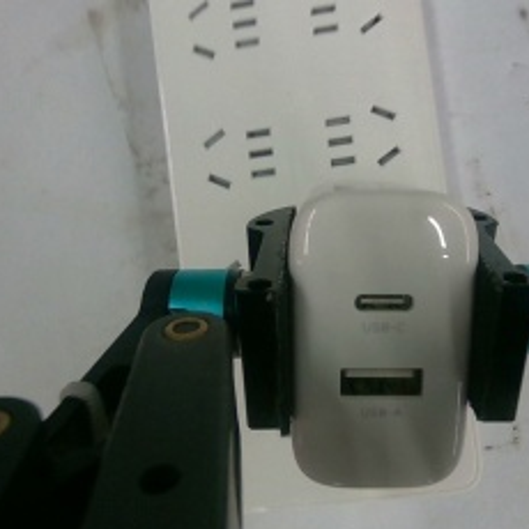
(1) i need the depth for the strip
Spell it out.
Solution: One hundred fifty-four millimetres.
(2) Measured side to side, is the white USB charger larger than 70 millimetres? Write 1 for yes and 0 for no.
Solution: 0
(3) Longest side of the white USB charger — how long? Spell it out.
Solution: Fifty-eight millimetres.
